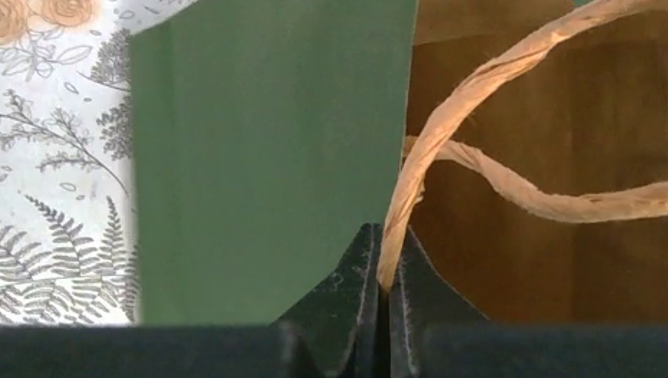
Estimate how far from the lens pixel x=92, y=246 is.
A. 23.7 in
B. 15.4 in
B. 15.4 in
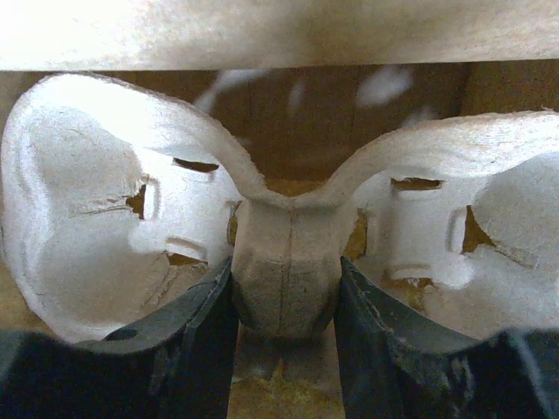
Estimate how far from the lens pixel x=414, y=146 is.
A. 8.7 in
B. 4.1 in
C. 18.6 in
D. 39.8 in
B. 4.1 in
